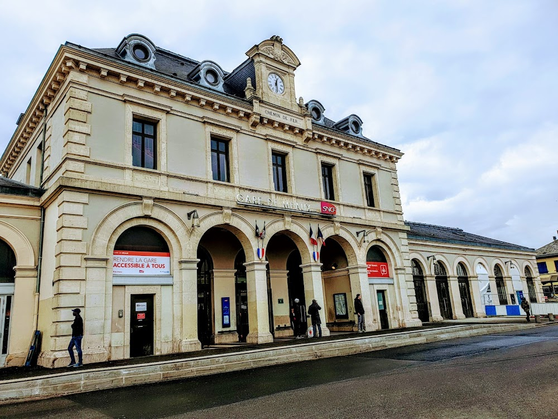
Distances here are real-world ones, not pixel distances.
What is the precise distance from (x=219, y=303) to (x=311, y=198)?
262 inches

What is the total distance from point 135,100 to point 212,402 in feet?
39.3

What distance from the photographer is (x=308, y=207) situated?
20.5 meters

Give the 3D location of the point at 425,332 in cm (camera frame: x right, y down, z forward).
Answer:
(612, 512, 1775)

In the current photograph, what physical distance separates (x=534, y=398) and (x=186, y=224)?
12.4m

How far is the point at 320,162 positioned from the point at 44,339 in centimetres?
1440

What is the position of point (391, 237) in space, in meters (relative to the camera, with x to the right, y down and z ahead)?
(6.42, 1.60, 24.12)

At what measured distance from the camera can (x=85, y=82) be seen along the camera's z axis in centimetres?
1498

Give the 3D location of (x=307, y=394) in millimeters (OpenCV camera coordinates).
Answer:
(531, 3419, 7848)

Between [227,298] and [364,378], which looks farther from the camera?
[227,298]

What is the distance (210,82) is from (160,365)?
12.3 metres

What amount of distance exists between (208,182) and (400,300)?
506 inches

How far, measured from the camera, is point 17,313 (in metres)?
14.1

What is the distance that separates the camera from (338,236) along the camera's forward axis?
21.6 metres

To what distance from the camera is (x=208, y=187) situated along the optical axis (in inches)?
678

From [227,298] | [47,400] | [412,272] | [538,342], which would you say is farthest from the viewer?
[412,272]

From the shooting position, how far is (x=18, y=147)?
67.8ft

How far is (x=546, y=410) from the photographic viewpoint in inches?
227

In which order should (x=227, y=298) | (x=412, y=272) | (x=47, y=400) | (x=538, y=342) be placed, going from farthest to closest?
(x=412, y=272), (x=227, y=298), (x=538, y=342), (x=47, y=400)

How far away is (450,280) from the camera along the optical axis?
29.9 meters

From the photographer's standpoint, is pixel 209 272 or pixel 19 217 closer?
pixel 19 217

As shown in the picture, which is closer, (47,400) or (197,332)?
(47,400)

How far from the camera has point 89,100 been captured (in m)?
15.0
